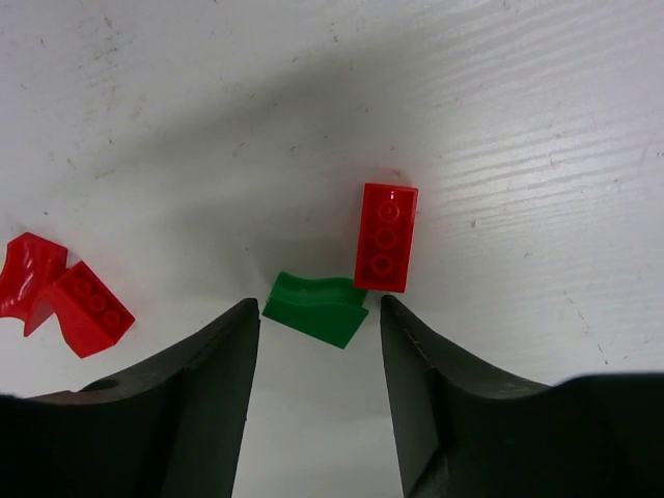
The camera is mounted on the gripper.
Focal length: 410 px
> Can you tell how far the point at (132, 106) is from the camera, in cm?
around 12.3 centimetres
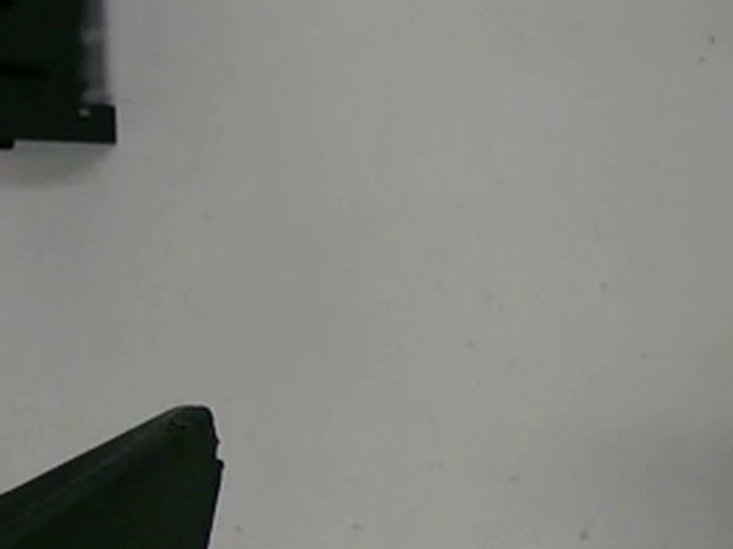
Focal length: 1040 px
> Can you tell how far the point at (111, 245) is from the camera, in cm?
around 55.7 centimetres
